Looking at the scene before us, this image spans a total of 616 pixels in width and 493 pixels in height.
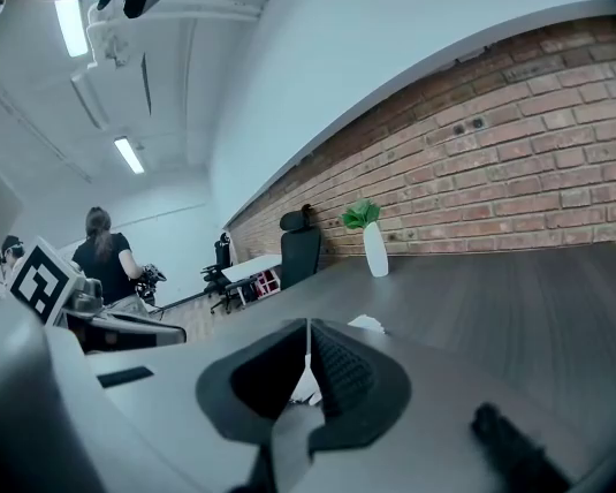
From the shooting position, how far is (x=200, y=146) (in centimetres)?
304.7

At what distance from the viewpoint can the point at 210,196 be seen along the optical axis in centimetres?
388.7

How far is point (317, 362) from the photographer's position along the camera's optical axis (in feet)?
0.309

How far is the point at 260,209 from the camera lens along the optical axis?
1.984 meters

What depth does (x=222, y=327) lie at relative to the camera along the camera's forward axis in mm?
579

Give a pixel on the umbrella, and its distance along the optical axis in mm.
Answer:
(371, 324), 325 mm

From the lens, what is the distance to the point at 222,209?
125.02 inches

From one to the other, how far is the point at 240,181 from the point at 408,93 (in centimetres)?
187.7

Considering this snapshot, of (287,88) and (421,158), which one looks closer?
(421,158)

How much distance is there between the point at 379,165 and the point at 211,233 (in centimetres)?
418.7

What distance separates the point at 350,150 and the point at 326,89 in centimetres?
32.4

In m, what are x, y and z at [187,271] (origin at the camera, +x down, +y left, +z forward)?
(0.615, 2.842, 3.637)

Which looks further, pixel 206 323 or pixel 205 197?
pixel 205 197

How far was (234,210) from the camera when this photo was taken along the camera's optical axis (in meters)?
2.467

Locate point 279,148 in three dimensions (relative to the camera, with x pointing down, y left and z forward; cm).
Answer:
(-67.0, 19.8, 107.6)

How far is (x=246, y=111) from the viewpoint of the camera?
130.4 cm

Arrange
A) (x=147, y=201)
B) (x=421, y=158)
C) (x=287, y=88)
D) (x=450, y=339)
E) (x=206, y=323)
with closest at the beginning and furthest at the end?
(x=450, y=339), (x=421, y=158), (x=287, y=88), (x=206, y=323), (x=147, y=201)

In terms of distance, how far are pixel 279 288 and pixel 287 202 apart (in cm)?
76.3
